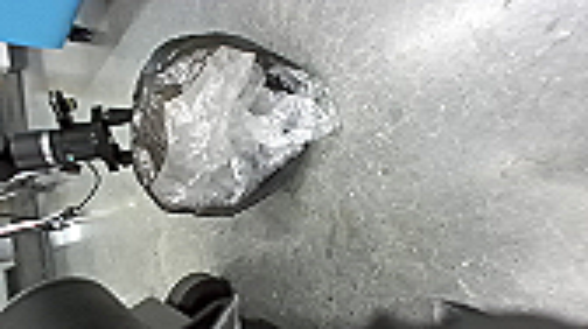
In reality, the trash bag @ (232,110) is 28.2 cm wide.
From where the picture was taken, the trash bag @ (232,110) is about 39.9 cm away.
